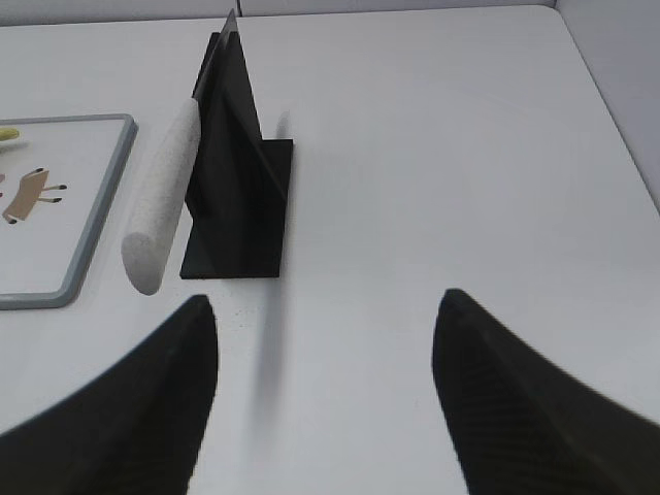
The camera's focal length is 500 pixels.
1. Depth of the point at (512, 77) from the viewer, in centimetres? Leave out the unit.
53.2
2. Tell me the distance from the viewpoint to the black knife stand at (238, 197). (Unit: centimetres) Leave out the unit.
39.5
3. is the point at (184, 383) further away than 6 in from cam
No.
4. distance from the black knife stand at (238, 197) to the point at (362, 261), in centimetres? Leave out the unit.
10.9
